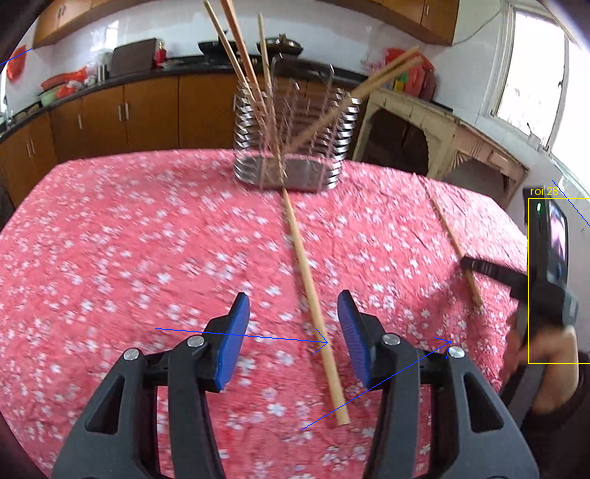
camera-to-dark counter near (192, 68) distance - 88.2cm
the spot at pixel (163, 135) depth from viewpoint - 110.0cm
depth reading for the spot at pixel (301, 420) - 10.3cm
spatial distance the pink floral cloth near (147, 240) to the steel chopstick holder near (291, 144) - 18.6cm
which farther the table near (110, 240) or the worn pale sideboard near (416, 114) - the worn pale sideboard
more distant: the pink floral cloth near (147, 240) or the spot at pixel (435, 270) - the spot at pixel (435, 270)
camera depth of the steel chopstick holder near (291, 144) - 24.8cm
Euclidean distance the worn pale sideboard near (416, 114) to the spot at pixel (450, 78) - 110.6cm
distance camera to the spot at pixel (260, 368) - 12.5cm
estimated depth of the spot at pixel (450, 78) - 113.5cm
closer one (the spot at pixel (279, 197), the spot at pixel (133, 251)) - the spot at pixel (133, 251)
